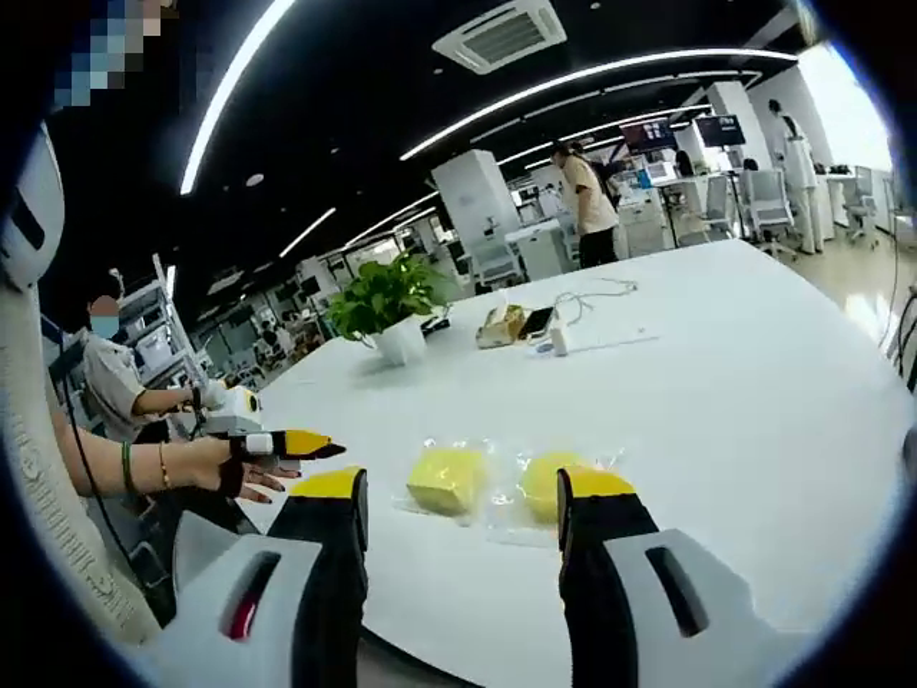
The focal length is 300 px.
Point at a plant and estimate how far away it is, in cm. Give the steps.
Location: (393, 293)
Opposite edges: (330, 314), (436, 274)
Apparent span = sqrt((436 - 330)^2 + (314 - 274)^2) = 113 px
Real span ≈ 34.6 cm
Depth = focal length * real span / apparent span = 300 * 34.6 / 113 = 91.9 cm
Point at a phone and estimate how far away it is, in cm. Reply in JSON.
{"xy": [539, 318], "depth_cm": 78.8}
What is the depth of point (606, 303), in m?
0.727
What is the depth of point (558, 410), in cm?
44.8
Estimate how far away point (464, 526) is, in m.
0.315
